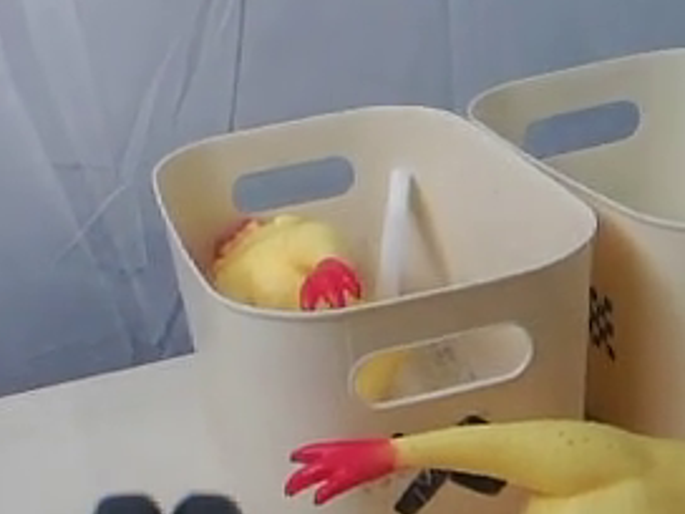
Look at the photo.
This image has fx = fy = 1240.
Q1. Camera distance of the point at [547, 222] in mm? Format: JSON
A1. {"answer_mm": 616}

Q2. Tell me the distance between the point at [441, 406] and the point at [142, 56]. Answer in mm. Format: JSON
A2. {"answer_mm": 410}

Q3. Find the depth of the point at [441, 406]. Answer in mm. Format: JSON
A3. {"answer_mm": 542}

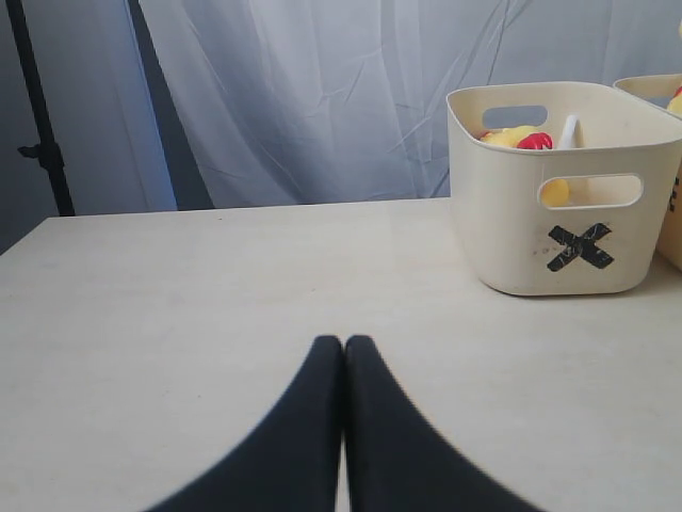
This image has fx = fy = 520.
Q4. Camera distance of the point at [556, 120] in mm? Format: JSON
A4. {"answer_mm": 632}

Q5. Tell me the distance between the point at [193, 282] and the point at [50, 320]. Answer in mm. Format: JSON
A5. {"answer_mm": 133}

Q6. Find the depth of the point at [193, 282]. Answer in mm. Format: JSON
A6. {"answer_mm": 546}

